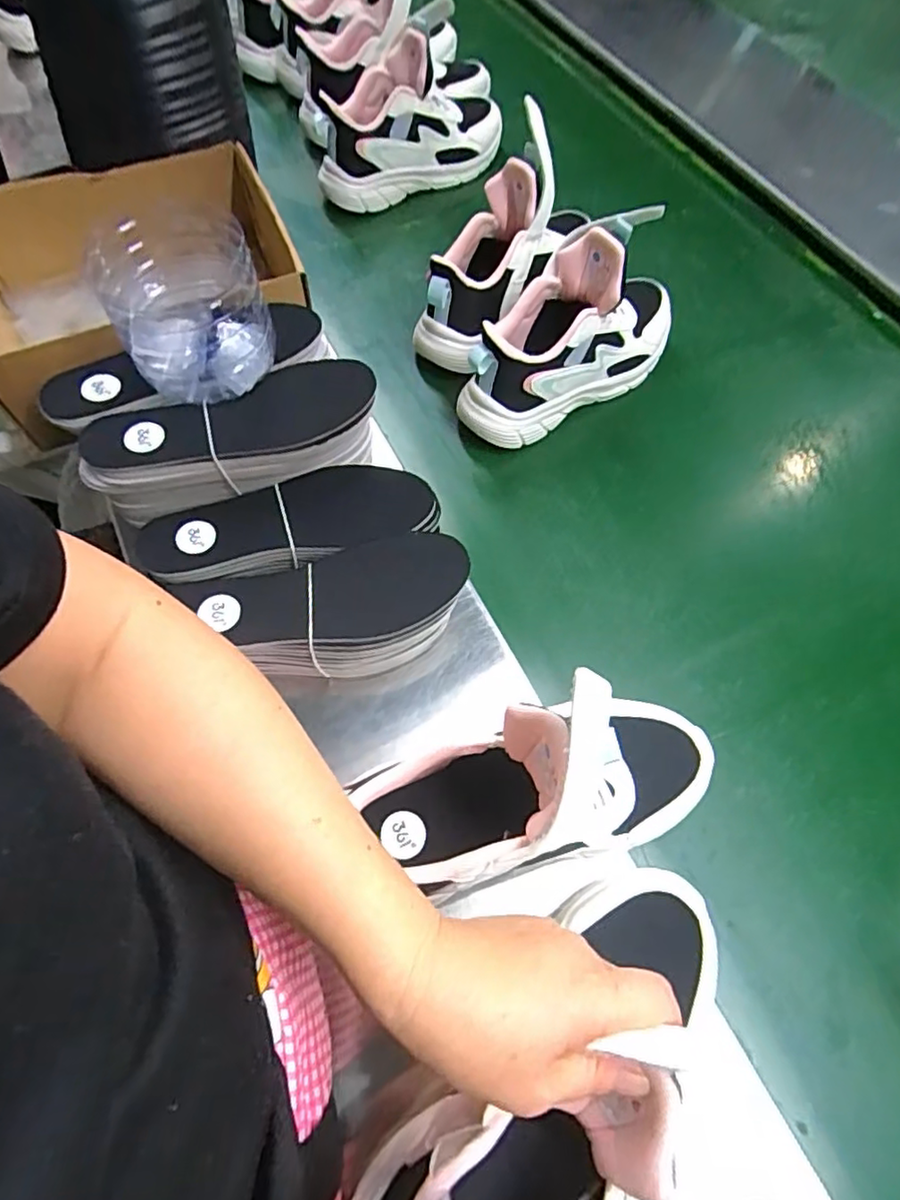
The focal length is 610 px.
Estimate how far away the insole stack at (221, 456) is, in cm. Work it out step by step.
Opposite edges: (80, 479), (375, 398)
True span across the view ≈ 23.0 cm
Span in the image = sqrt((375 - 80)^2 + (479 - 398)^2) = 306 px
Distance = focal length * true span / span in the image = 610 * 23.0 / 306 = 45.8 cm
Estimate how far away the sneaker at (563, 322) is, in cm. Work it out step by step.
Opposite edges: (486, 443), (652, 279)
True span across the view ≈ 21.0 cm
Span in the image = sqrt((652 - 486)^2 + (443 - 279)^2) = 233 px
Distance = focal length * true span / span in the image = 610 * 21.0 / 233 = 55.0 cm
